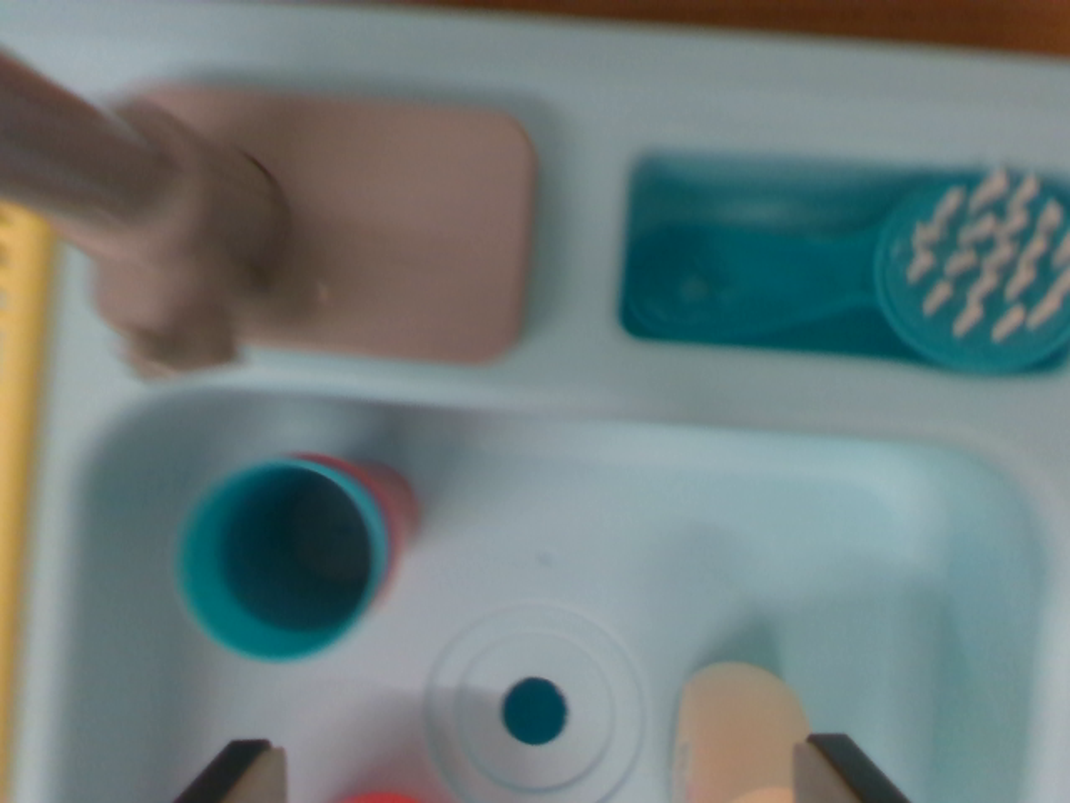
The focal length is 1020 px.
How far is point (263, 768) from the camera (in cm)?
13.5
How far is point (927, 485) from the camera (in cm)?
25.3
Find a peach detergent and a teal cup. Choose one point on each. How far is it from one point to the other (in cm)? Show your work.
Peach detergent: at (739, 728), depth ≈ 22.8 cm
Teal cup: at (276, 561), depth ≈ 24.6 cm
Gap in the image plane ≈ 11.3 cm
Depth gap = 24.6 − 22.8 = 1.8 cm
Distance = √(gap in the image plane² + depth gap²) = √(11.3² + 1.8²) = 11.4 cm
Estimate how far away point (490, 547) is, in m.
0.27
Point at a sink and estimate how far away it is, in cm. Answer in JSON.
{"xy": [937, 536], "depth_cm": 25.7}
